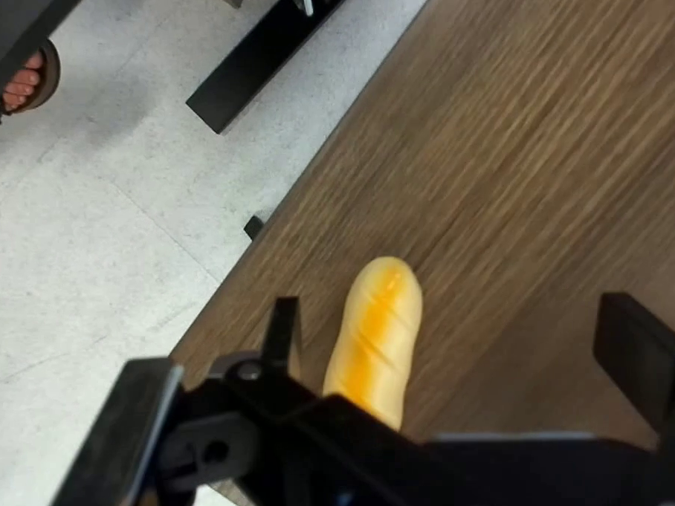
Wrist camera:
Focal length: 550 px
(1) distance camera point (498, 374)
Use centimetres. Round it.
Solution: It's 24 centimetres away.
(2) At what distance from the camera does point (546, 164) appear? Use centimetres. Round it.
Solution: It's roughly 22 centimetres from the lens.
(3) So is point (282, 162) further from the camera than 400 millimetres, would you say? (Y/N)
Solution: Y.
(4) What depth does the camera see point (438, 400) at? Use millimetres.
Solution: 241 millimetres, roughly.
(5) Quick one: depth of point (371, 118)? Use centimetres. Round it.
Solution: Looks like 22 centimetres.
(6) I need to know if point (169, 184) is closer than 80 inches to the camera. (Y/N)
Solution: Y.
